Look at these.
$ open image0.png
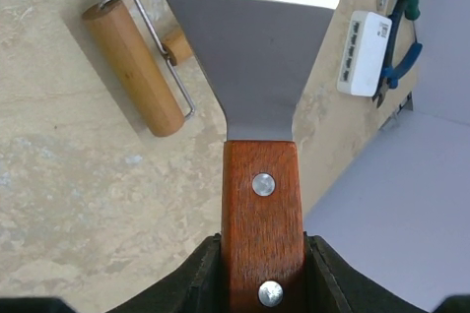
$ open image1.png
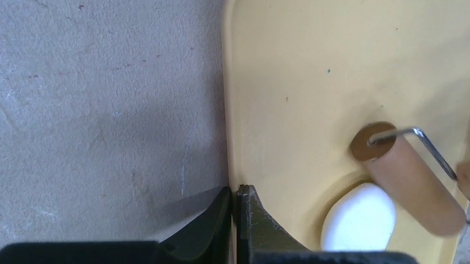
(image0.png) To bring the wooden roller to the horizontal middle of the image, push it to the right.
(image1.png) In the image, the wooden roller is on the right.
